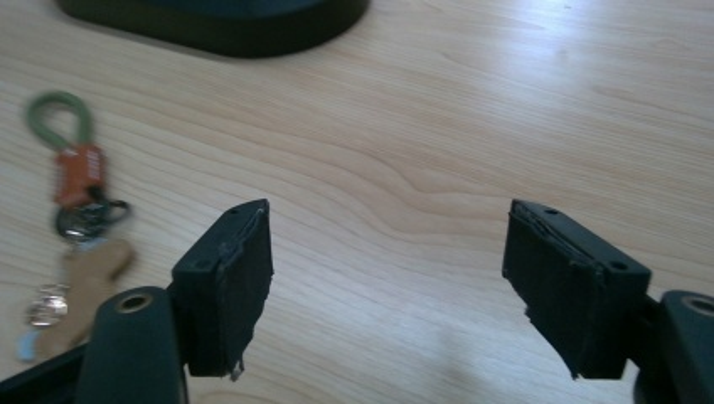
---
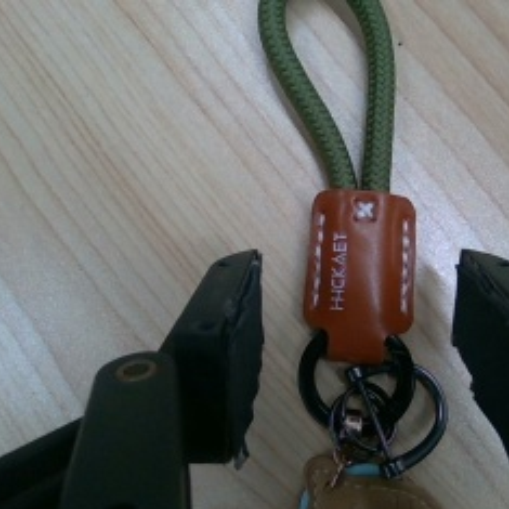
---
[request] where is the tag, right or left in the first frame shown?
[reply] left
